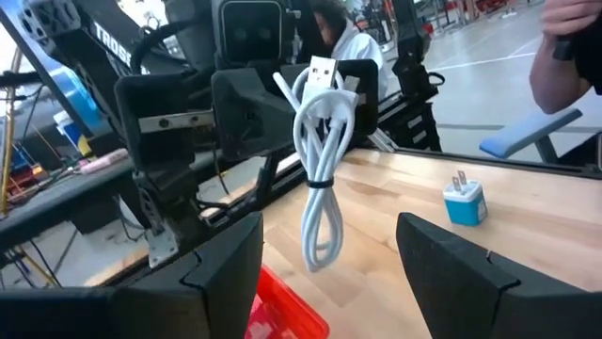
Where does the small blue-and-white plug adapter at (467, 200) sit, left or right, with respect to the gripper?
right

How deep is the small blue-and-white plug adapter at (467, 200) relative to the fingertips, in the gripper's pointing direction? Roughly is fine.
about 18 centimeters

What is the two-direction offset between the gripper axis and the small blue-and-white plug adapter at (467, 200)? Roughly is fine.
15 centimeters to the right / 8 centimeters down

